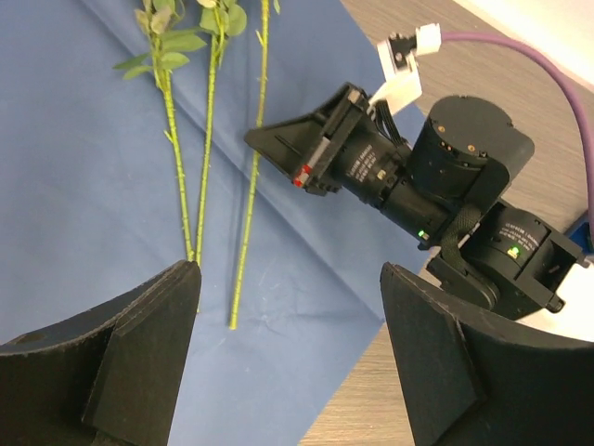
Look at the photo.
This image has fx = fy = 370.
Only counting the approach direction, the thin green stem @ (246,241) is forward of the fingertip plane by 6.4 in.
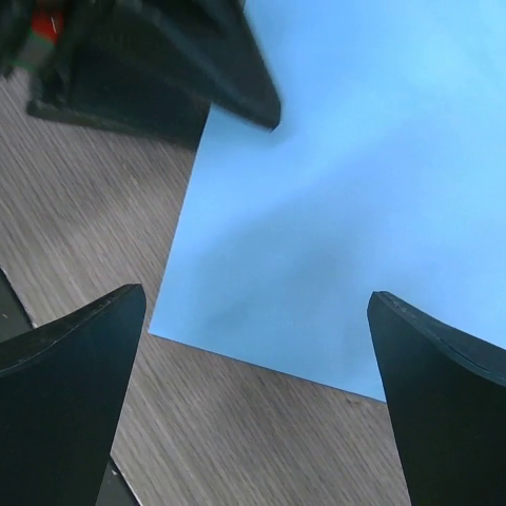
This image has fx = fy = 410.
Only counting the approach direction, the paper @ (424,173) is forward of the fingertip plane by 3.1 in.
